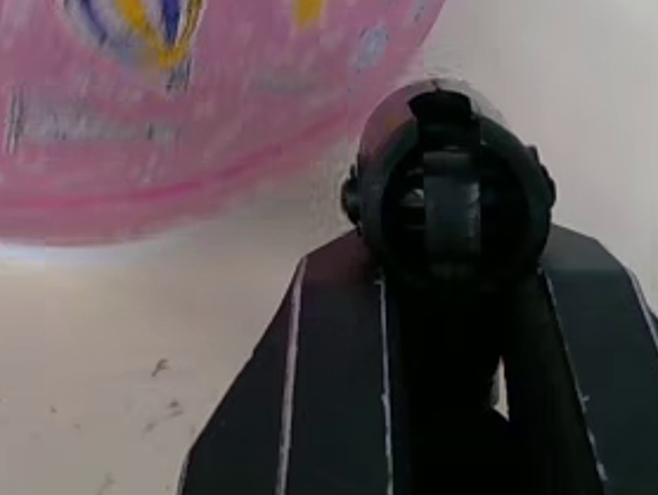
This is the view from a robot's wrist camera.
Compute the depth of the point at (100, 256) in camera coordinates. Report lengths in mm.
about 234 mm
What distance separates the point at (48, 429) from the point at (100, 256)? Report lengths in mm.
about 47 mm
Please determine how far apart the point at (41, 427) and the point at (67, 50) are. Report lengths in mm.
about 101 mm
From the camera's point of view, is the point at (235, 166) more than 100 mm away? Reply YES or NO.
YES
Give the depth of the point at (67, 50) relative to the camera. Report lengths in mm.
about 137 mm
camera to the point at (48, 429) distance pls
Report lengths in mm.
about 207 mm
So how far away from us is the point at (268, 31) in this picture? Report lengths in mm.
about 150 mm
Depth estimate for the point at (41, 427), please. Report lengths in mm.
about 207 mm
